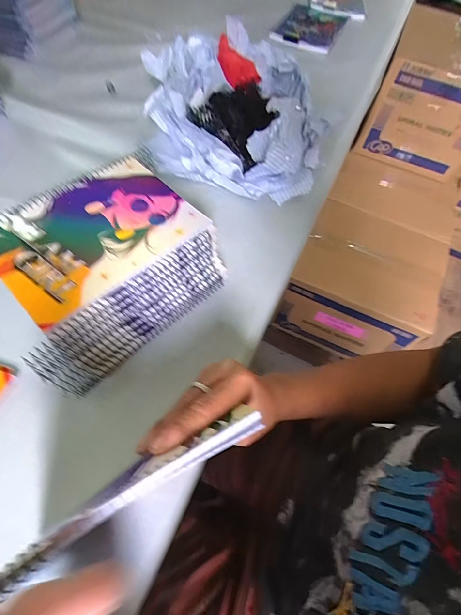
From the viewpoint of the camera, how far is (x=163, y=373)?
373 millimetres

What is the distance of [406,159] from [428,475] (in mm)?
1146

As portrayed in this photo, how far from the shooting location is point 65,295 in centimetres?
29.8

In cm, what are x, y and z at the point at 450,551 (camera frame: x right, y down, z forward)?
(12.2, 13.5, 18.1)

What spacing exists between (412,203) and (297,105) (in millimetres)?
751

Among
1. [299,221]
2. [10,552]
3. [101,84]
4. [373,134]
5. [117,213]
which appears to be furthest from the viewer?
[373,134]

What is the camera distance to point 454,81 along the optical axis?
907 mm

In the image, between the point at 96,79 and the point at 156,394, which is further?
the point at 96,79

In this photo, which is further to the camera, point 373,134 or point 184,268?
point 373,134

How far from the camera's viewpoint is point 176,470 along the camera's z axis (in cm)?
19.7

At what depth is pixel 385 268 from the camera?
2.907 feet

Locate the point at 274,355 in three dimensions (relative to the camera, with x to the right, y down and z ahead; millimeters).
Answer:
(169, 184, 1247)

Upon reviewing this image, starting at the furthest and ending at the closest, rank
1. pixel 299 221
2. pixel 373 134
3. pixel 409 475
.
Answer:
pixel 373 134 → pixel 299 221 → pixel 409 475

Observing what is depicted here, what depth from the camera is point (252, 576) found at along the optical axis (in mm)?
375

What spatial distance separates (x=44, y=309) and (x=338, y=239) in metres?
0.807

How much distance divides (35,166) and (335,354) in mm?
944

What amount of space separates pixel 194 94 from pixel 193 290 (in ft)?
1.183

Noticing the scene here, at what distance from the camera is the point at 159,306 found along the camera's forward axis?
36.0cm

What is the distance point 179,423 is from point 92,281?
16.4cm

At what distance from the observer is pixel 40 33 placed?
646mm

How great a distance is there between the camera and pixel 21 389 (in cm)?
34.0

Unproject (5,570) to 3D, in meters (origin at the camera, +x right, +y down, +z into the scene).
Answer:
(-0.112, 0.131, 0.163)

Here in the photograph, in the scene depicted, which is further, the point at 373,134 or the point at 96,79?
the point at 373,134
